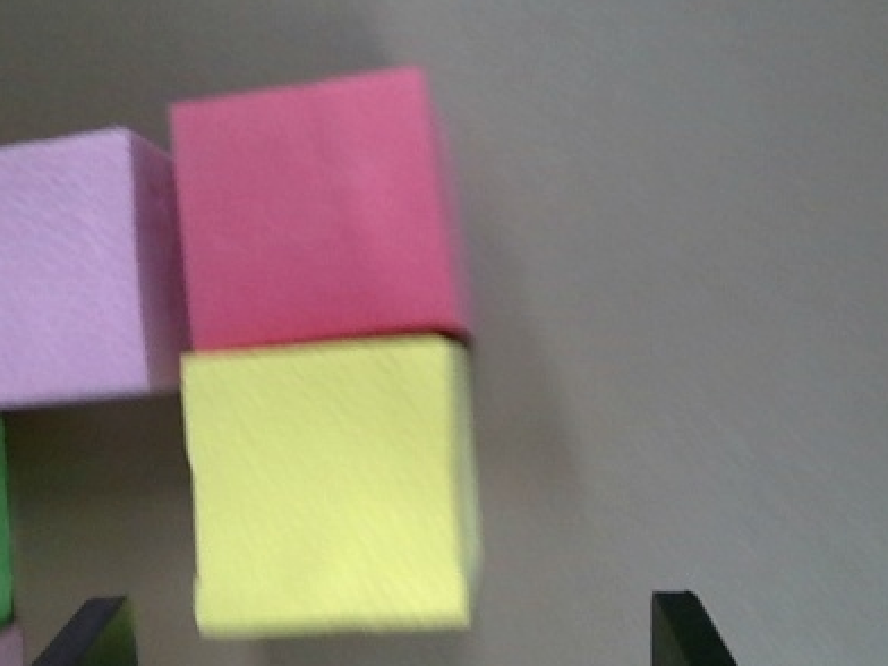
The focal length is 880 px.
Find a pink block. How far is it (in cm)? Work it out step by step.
Pixel: (320, 232)
Edges: (182, 228), (450, 200)
Apparent size = sqrt((450 - 182)^2 + (228 - 200)^2) = 269 px
Actual size ≈ 6.0 cm
Distance = focal length * actual size / apparent size = 880 * 6.0 / 269 = 19.6 cm
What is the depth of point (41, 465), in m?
0.25
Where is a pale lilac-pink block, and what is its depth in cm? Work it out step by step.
Pixel: (32, 250)
Edges: (19, 145), (44, 404)
Apparent size = sqrt((44 - 19)^2 + (404 - 145)^2) = 260 px
Actual size ≈ 5.8 cm
Distance = focal length * actual size / apparent size = 880 * 5.8 / 260 = 19.6 cm
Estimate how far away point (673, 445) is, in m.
0.24
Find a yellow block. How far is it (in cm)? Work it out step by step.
Pixel: (329, 451)
Edges: (323, 345), (341, 630)
Apparent size = sqrt((341 - 323)^2 + (630 - 345)^2) = 286 px
Actual size ≈ 5.8 cm
Distance = focal length * actual size / apparent size = 880 * 5.8 / 286 = 17.8 cm
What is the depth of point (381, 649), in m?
0.24
